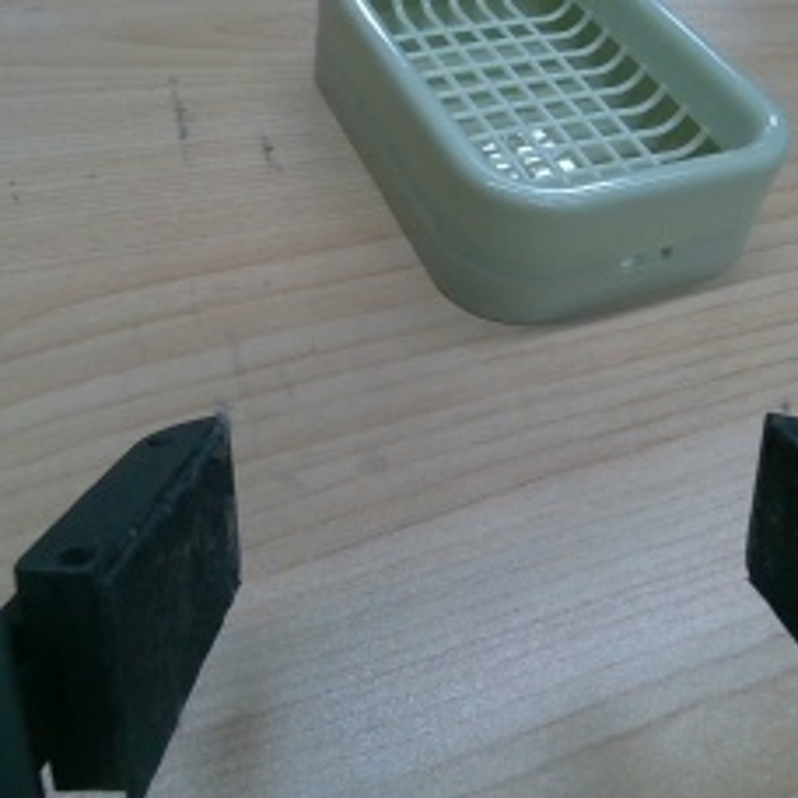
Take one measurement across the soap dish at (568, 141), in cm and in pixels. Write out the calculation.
Real size ≈ 9.9 cm
Edge pixels: (365, 161), (782, 161)
Apparent size = 782 − 365 = 417 px
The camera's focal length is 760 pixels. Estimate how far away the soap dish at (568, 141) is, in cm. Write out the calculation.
Depth = focal length × real size / apparent size = 760 × 9.9 / 417 = 18.0 cm
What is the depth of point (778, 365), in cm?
17.5
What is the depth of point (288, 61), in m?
0.23
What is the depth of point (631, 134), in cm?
19.3
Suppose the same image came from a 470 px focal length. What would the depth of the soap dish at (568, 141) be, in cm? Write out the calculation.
Depth = focal length × real size / apparent size = 470 × 9.9 / 417 = 11.2 cm
